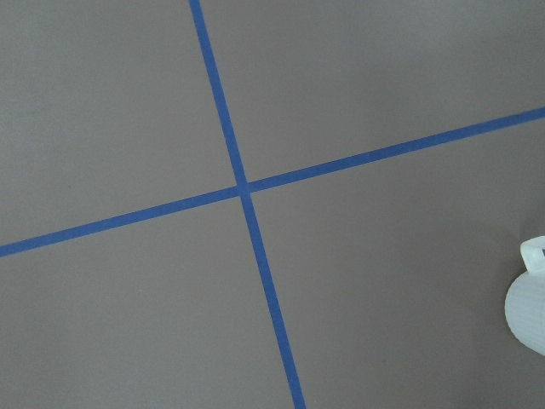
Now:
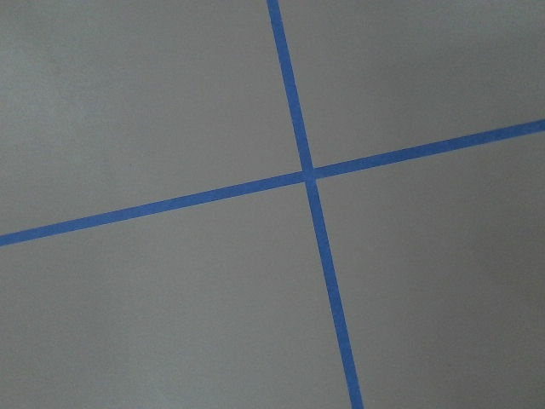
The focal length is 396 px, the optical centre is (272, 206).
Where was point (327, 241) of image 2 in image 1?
[263, 251]
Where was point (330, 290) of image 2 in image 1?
[268, 297]
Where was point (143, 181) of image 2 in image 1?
[83, 202]
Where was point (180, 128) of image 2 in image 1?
[118, 149]
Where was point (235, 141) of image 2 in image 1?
[172, 159]
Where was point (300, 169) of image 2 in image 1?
[234, 184]
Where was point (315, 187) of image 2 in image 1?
[250, 200]
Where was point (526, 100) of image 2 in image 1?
[436, 113]
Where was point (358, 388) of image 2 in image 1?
[298, 389]
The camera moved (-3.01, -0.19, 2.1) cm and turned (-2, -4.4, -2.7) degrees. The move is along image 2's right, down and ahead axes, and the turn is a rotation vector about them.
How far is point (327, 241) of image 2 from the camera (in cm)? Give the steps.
In image 1: (263, 251)
Lens distortion: small
With the camera's turn undone = (263, 251) rotated by (2, 4.4, 2.7) degrees = (292, 237)
Parallax in x = 292 - 327 = -35 px
Pixels from centre = 292 - 272 = 20 px
Depth = (focal length · move right - pixels from centre · move ahead) / parallax = (396 · (-3.01) - 20 · 2.1) / (-35) = (-1191.96 - 42) / (-35) = -1233.96 / (-35) = 35.3 cm
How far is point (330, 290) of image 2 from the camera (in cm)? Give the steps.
In image 1: (268, 297)
Lens distortion: small
With the camera's turn undone = (268, 297) rotated by (2, 4.4, 2.7) degrees = (294, 283)
Parallax in x = 294 - 330 = -36 px
Pixels from centre = 294 - 272 = 22 px
Depth = (focal length · move right - pixels from centre · move ahead) / parallax = (396 · (-3.01) - 22 · 2.1) / (-36) = (-1191.96 - 46.2) / (-36) = -1238.16 / (-36) = 34.4 cm
